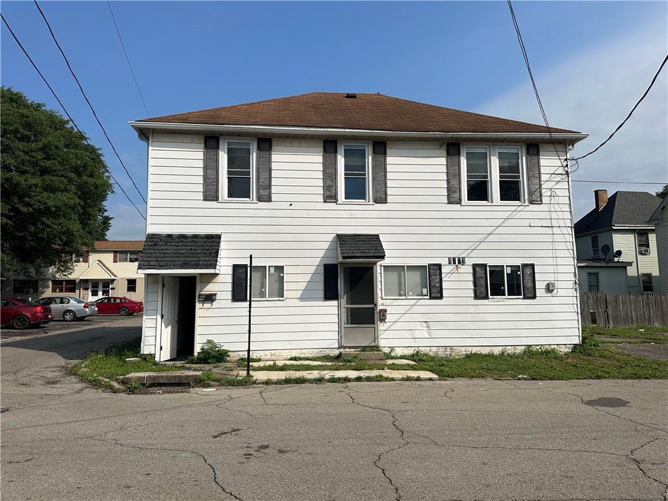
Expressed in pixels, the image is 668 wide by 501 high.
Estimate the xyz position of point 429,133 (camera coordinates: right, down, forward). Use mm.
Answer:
(2648, -3244, 12547)

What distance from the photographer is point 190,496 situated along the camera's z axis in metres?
4.00

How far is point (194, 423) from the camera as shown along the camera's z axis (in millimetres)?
6422

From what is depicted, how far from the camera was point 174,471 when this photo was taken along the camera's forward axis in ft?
15.0

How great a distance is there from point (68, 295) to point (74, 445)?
37.0m

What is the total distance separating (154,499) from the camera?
3926mm

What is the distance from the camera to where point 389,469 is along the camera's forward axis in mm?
4621

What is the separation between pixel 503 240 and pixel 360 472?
9.86 m

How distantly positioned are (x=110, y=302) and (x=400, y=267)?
27.5 metres

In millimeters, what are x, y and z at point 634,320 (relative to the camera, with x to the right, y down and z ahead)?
(13048, 3046, 19672)

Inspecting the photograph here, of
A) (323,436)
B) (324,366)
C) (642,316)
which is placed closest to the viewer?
(323,436)

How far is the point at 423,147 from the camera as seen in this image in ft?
42.4

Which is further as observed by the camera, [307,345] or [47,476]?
[307,345]

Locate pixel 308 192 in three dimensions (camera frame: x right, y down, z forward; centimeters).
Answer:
(-69, -159, 1247)

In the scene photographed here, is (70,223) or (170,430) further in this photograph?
(70,223)

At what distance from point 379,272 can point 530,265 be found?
4.38 m

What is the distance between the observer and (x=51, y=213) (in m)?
25.3

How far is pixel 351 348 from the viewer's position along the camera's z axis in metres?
12.1

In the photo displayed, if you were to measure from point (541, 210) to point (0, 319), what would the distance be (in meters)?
23.6

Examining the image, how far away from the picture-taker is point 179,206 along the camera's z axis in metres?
12.0

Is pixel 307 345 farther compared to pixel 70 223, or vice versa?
pixel 70 223

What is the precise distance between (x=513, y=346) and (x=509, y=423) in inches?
266

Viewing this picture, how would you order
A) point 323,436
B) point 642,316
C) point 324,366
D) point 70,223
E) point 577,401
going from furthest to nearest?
point 70,223
point 642,316
point 324,366
point 577,401
point 323,436
